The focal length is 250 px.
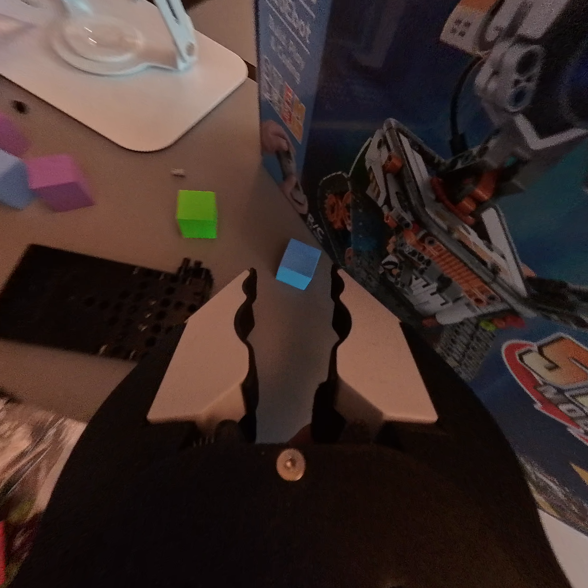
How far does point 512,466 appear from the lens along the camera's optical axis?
0.05m

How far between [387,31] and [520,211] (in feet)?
0.24

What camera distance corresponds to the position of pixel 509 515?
0.151ft

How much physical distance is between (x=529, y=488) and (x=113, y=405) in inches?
3.77

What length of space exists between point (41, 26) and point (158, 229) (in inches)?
9.51

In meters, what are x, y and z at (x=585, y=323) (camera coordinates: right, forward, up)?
(0.088, 0.075, -0.009)

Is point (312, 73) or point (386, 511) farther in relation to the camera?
point (312, 73)

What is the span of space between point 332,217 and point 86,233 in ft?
0.59

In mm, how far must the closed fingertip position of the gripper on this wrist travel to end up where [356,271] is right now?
54

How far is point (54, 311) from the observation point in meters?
0.14

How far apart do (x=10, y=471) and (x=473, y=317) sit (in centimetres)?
24.3

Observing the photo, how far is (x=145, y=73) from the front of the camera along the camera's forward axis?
23.5 centimetres

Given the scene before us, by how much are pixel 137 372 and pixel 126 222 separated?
164 mm

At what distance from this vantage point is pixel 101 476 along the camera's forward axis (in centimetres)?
5.1

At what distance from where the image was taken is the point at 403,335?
8.7cm

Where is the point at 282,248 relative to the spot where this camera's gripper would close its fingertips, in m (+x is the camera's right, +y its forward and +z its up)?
(-0.010, 0.054, 0.024)

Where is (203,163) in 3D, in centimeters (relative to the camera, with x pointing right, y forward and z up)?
(-8.0, 22.0, 11.6)

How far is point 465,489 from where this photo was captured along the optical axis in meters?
0.05

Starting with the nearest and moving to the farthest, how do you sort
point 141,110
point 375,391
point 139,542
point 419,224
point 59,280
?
point 139,542, point 375,391, point 419,224, point 59,280, point 141,110

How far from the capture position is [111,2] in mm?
255

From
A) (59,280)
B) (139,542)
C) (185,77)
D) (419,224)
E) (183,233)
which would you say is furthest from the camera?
(185,77)

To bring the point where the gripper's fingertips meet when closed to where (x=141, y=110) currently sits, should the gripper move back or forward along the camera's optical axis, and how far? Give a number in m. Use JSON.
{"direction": "forward", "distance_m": 0.069}

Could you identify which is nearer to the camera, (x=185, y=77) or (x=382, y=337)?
(x=382, y=337)

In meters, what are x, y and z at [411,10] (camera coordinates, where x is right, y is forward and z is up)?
(0.035, 0.073, 0.084)

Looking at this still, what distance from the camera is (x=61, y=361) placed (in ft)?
0.50

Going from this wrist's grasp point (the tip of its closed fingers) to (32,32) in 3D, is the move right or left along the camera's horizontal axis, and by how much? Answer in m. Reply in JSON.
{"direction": "left", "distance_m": 0.241}

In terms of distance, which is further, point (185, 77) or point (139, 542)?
point (185, 77)
